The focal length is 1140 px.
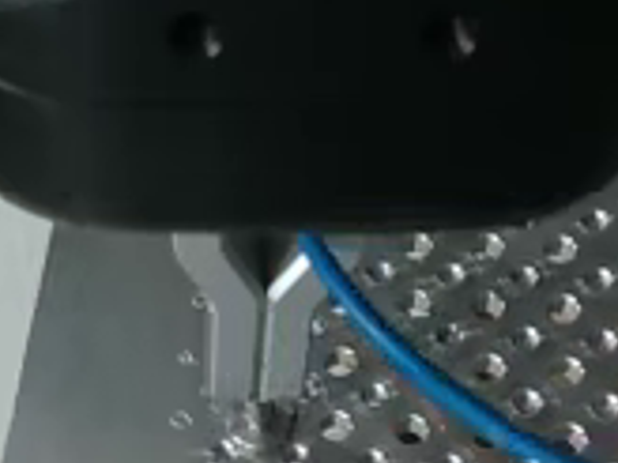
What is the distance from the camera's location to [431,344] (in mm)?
324

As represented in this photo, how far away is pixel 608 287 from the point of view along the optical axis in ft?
1.09

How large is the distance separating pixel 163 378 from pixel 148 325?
0.02m

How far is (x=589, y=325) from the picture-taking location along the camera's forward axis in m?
0.33

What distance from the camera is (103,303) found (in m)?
0.34

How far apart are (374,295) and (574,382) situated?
5.9 cm

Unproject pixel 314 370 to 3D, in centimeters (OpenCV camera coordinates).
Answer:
(0.2, 3.9, 32.0)

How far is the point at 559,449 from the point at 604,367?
0.03m

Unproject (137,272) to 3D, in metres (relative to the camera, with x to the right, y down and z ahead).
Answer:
(-0.051, 0.012, 0.341)

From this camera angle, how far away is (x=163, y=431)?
1.022ft

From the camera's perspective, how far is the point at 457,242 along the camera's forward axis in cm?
34.3

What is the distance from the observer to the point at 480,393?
315 millimetres

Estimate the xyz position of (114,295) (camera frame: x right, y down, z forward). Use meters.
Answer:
(-0.058, 0.019, 0.337)

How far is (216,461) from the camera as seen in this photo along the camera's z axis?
0.31 metres

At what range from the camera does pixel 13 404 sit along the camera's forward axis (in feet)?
1.06
